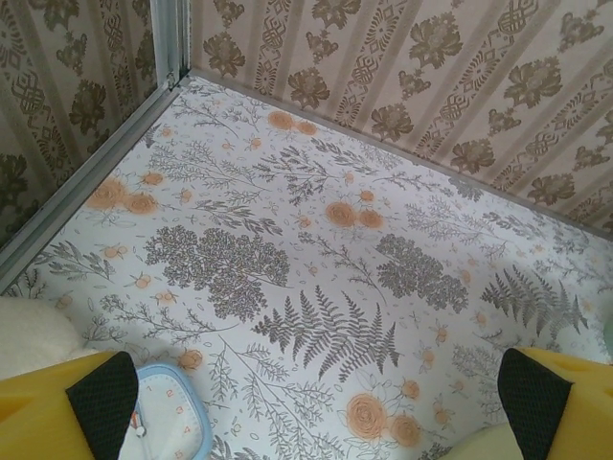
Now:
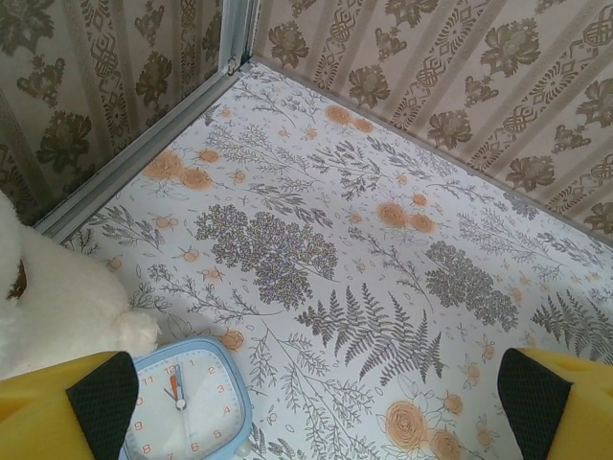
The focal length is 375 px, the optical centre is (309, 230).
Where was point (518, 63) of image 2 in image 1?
[444, 55]
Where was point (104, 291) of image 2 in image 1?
[50, 334]
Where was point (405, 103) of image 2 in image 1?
[346, 102]
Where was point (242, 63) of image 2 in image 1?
[181, 77]
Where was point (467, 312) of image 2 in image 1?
[419, 300]
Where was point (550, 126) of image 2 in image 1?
[483, 111]
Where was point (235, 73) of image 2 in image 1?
[174, 88]
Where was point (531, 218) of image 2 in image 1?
[476, 199]
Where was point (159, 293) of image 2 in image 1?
[114, 324]
